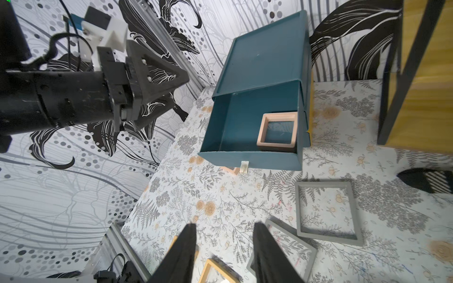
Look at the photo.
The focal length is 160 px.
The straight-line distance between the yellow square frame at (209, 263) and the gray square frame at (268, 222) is 6.9 in.
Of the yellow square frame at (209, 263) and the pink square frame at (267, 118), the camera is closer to the pink square frame.
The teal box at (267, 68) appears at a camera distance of 12.3 in.
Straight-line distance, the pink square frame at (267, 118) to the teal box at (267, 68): 3.5 in.
